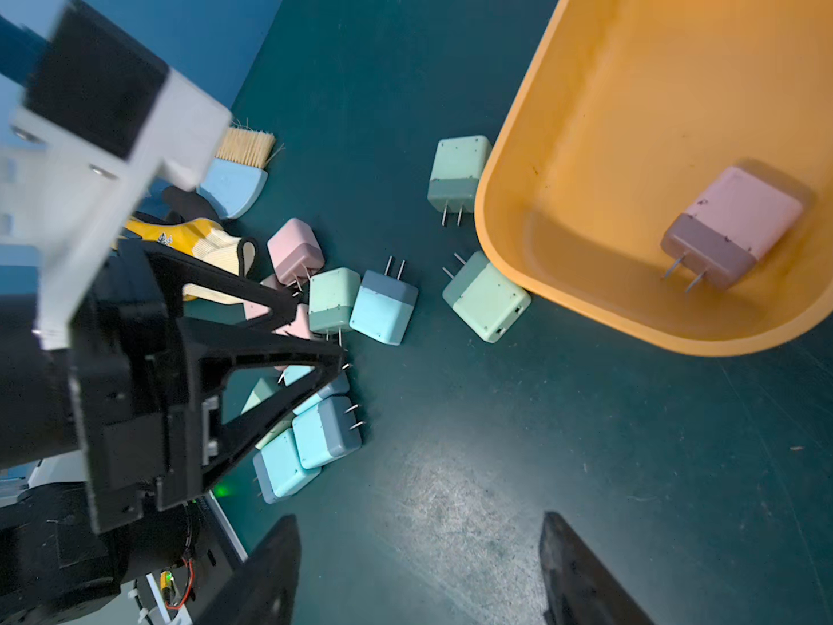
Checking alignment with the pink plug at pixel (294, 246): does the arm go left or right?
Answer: left
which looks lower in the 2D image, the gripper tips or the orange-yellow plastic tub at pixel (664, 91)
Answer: the gripper tips
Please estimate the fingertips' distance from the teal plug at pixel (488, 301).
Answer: 18.2 centimetres
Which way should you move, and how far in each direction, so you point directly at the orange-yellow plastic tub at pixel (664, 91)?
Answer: right 15.7 centimetres, up 10.3 centimetres
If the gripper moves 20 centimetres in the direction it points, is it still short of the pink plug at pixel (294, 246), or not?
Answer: yes
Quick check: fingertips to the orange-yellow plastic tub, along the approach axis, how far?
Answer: 22.3 centimetres
